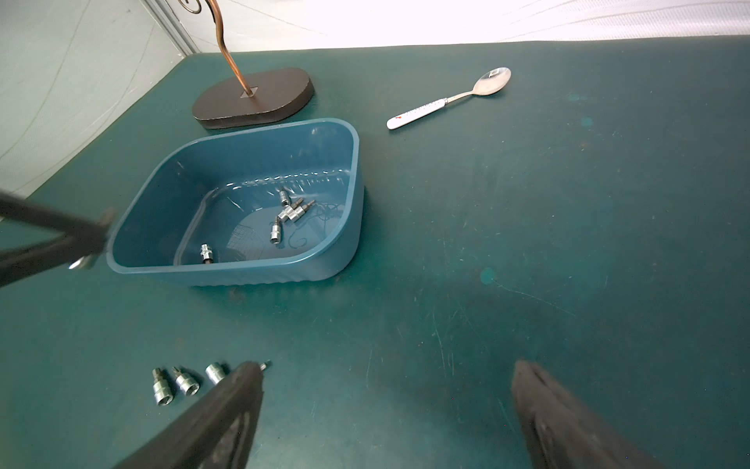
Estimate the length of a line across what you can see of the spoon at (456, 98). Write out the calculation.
Physical size: about 18.8 cm
Edge pixels: (393, 129), (510, 73)
Size in the image = sqrt((510 - 393)^2 + (129 - 73)^2) = 130 px
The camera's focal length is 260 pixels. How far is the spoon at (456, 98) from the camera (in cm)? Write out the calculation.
Depth = focal length * physical size / size in the image = 260 * 18.8 / 130 = 37.6 cm
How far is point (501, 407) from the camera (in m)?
0.190
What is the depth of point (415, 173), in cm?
32.4
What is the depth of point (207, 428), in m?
0.068
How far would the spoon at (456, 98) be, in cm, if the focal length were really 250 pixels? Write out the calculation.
Depth = focal length * physical size / size in the image = 250 * 18.8 / 130 = 36.2 cm
